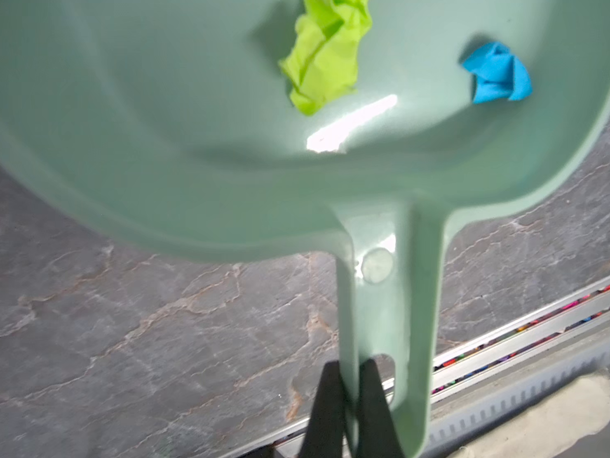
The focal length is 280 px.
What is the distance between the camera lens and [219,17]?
0.079 metres

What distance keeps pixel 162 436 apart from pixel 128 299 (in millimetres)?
116

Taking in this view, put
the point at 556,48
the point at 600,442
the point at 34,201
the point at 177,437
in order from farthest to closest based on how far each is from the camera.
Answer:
the point at 600,442 → the point at 177,437 → the point at 34,201 → the point at 556,48

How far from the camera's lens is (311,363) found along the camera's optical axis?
0.636 ft

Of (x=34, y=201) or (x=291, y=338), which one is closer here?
(x=34, y=201)

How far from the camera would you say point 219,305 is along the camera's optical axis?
16.3 cm

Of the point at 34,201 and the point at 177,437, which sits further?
the point at 177,437

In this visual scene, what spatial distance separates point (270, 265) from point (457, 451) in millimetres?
292

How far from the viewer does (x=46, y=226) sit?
13.4 cm

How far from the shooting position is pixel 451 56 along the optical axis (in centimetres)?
8.7

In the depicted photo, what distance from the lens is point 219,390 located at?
7.73 inches

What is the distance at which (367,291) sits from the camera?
77mm

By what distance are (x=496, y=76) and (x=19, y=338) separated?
0.787 feet

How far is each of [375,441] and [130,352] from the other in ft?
0.521

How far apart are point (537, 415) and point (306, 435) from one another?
0.334 m

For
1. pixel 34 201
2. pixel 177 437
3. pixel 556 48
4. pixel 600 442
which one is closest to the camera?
pixel 556 48

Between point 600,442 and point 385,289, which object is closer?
point 385,289

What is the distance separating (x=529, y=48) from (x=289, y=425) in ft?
0.857

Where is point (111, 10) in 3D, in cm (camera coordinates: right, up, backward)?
(-4.7, 5.0, -7.5)

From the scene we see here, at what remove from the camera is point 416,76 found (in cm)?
8.9

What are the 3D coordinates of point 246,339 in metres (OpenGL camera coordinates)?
(-0.034, -0.062, -0.177)

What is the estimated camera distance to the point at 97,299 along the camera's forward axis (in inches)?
6.04

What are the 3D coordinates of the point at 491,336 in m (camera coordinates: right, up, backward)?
(0.152, -0.082, -0.210)
